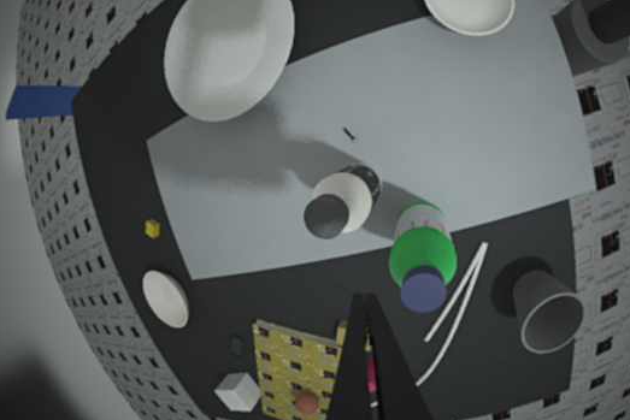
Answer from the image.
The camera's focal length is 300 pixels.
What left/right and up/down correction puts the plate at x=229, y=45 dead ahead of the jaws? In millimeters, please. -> left 154 mm, then up 147 mm
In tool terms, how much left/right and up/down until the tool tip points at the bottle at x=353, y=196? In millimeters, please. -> left 1 mm, then up 8 mm
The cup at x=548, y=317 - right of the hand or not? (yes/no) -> yes
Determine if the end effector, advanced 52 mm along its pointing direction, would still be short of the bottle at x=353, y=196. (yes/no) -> yes
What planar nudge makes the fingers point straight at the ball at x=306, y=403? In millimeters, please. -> left 64 mm, then down 343 mm
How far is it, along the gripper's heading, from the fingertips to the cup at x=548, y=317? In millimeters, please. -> approx. 95 mm
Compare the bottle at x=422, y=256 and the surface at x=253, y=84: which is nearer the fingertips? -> the bottle at x=422, y=256
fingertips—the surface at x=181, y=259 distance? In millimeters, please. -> approx. 409 mm
